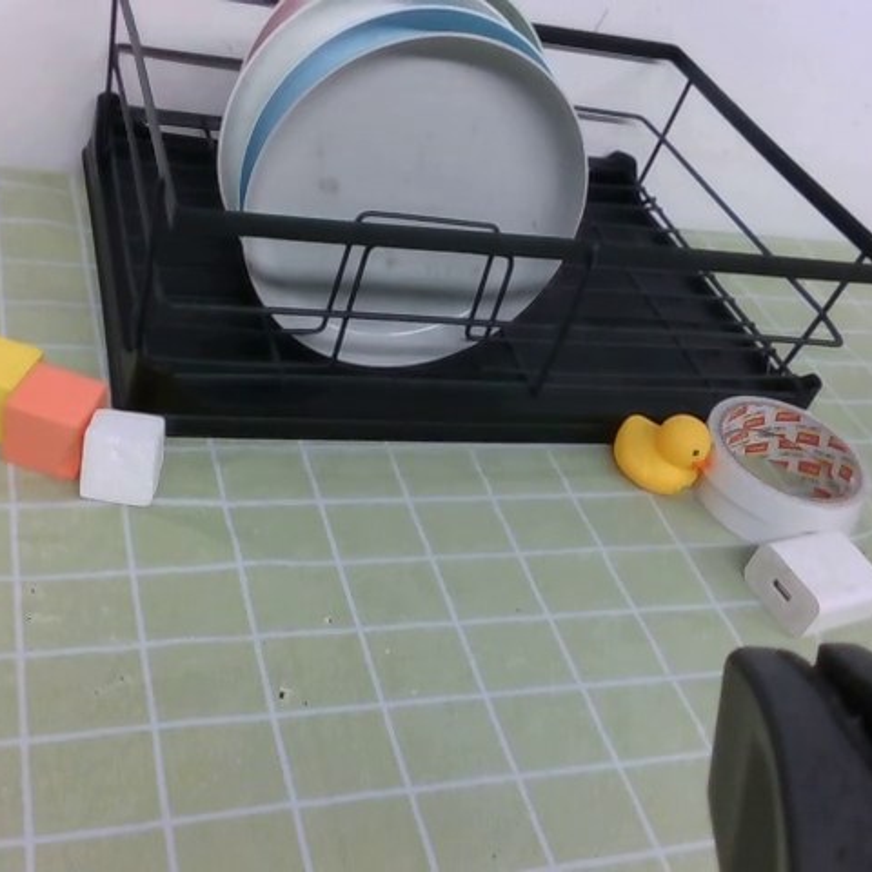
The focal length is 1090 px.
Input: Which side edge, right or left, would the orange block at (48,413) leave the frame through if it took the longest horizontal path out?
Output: right
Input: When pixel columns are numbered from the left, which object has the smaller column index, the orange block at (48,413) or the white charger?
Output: the orange block
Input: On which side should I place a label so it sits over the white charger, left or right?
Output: right
